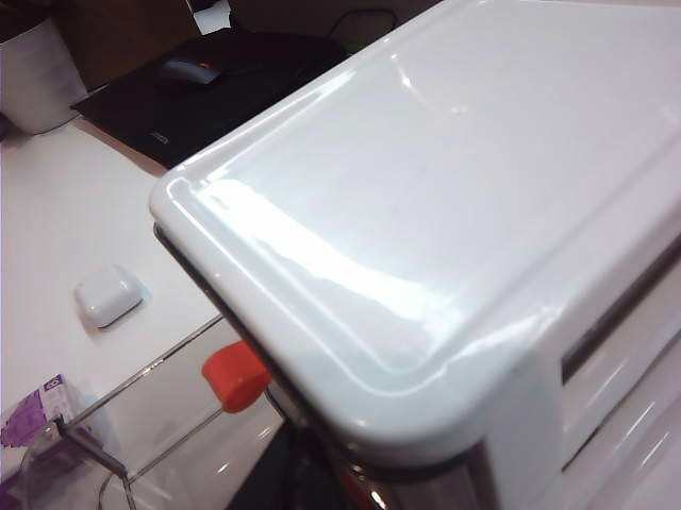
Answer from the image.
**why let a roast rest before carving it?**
Resting helps the meat hold on to its juices when it's cut.

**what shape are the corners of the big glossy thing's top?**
rounded

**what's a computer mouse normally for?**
moving the pointer on a computer

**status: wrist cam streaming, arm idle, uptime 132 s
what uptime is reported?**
132 s

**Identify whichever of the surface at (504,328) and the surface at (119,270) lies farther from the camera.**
surface at (119,270)

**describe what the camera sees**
A glossy white appliance-like box fills much of the view over a white table, with various small items and a black mat around it.

